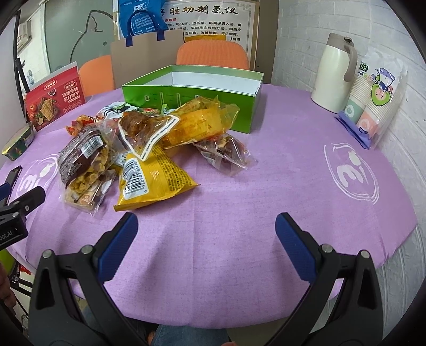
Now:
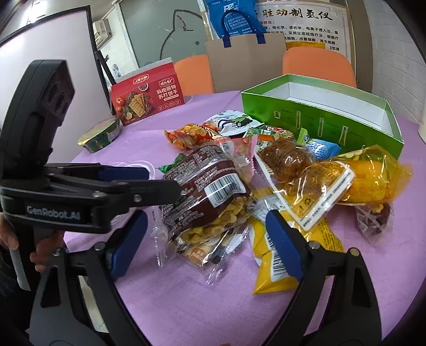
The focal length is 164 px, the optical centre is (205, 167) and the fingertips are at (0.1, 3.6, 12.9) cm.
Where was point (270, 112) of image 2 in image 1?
[142, 97]
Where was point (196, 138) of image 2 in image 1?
[82, 123]
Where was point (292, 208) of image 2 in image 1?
[135, 150]
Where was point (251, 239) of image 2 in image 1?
[118, 182]
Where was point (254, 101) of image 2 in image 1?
[133, 91]
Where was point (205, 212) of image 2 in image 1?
[82, 163]
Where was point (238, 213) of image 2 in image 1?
[105, 164]
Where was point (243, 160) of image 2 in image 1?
[108, 130]
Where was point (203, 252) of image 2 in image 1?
[88, 196]
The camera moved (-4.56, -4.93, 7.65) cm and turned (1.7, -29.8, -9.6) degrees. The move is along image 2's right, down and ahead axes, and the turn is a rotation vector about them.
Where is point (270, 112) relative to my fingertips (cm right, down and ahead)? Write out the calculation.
Same point in image 1: (142, 97)
Lens distortion: too large to triangulate
Depth ~ 23.8 cm
Right of the camera ~ 10.4 cm
Down from the camera ~ -8.9 cm
Offset = (right, down, depth) - fingertips = (10.4, -8.9, 23.8) - (0.1, 3.6, 12.9) = (10.3, -12.5, 10.9) cm
Would the fingertips close on that exact spot? no
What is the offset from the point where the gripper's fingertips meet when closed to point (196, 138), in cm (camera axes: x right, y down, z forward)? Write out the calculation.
Same point in image 1: (82, 123)
Lens distortion: too large to triangulate
Depth ~ 19.8 cm
Right of the camera = (x - centre x) * depth / focal length = (196 - 205) * 19.8 / 164 = -1.1 cm
Down from the camera = (y - centre y) * depth / focal length = (138 - 167) * 19.8 / 164 = -3.5 cm
Offset = (right, down, depth) - fingertips = (-1.1, -3.5, 19.8) - (0.1, 3.6, 12.9) = (-1.2, -7.1, 6.9) cm
Would the fingertips close on that exact spot? no
